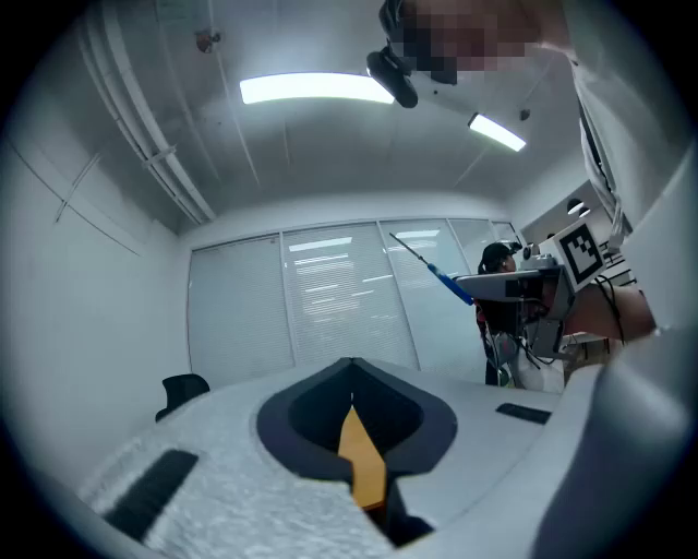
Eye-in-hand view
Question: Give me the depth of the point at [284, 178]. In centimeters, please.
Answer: Approximately 177.2 centimeters.

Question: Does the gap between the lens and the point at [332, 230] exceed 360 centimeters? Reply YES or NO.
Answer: NO

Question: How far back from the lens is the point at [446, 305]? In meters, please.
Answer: 1.624 meters or so.

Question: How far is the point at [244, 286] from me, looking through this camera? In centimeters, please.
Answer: It's roughly 140.5 centimeters from the lens.

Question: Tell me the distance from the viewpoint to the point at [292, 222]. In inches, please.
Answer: Looks like 64.3 inches.

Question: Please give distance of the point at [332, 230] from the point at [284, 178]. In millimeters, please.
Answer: The distance is about 973 millimeters.

